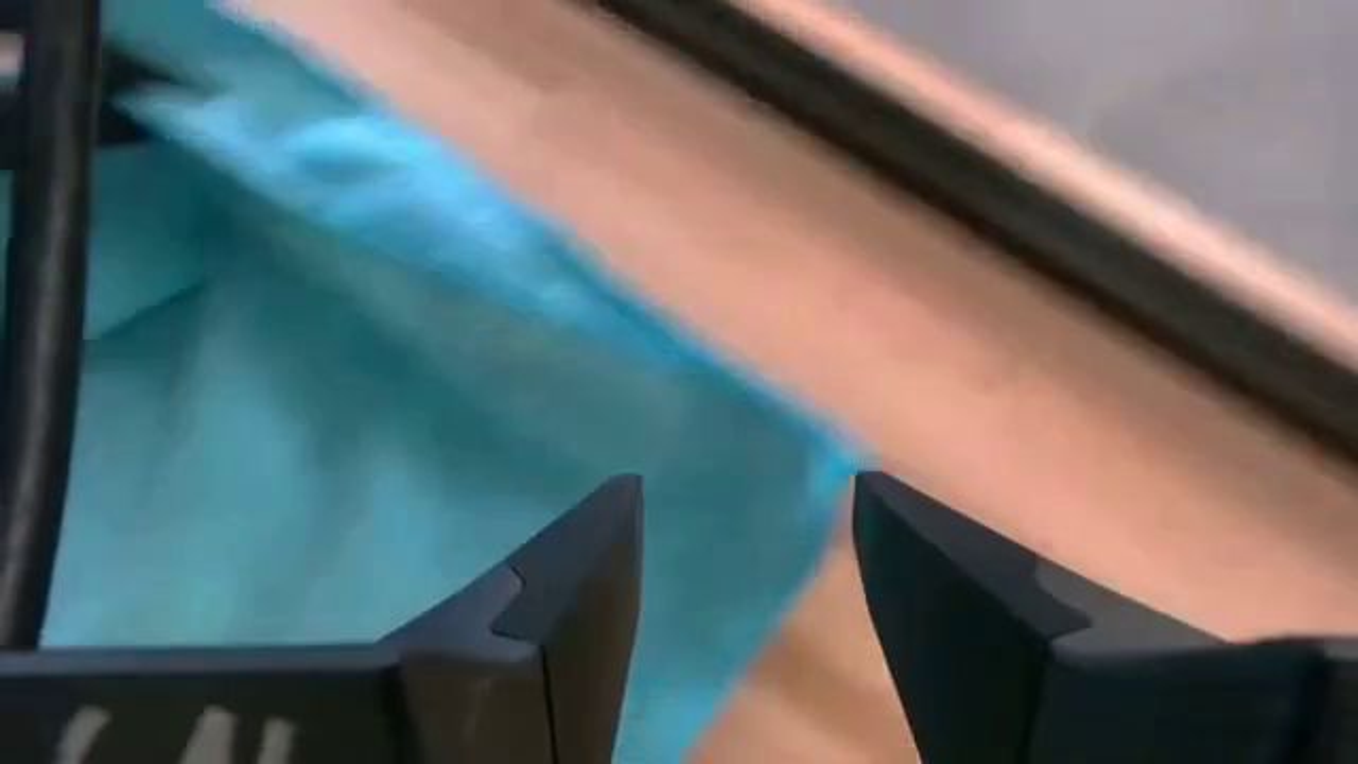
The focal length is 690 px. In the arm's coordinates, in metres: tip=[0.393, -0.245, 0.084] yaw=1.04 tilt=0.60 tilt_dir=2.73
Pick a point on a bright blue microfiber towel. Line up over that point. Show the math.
Bright blue microfiber towel: pixel (378, 372)
Where the gripper would land: (751, 522)
Gap right in the picture ≈ -0.111 m
Gap up in the picture ≈ 0.044 m
Picture right, in the arm's axes = (cos(yaw), sin(yaw)) = (cos(1.04), sin(1.04)) = (0.506, 0.862)
Picture up, in the arm's axes = (-sin(yaw), cos(yaw)) = (-0.862, 0.506)
Move = gap right × picture right + gap up × picture up = -0.111 × (0.506, 0.862) + 0.044 × (-0.862, 0.506) = (-0.094, -0.073) m
Target = tip + move = (0.393, -0.245) + (-0.094, -0.073) = (0.299, -0.318) m
Distance to move = √((-0.094)² + (-0.073)²) = 0.119 m
Already lined up (within 0.02 m)? 0.119 ≥ 0.02, so no
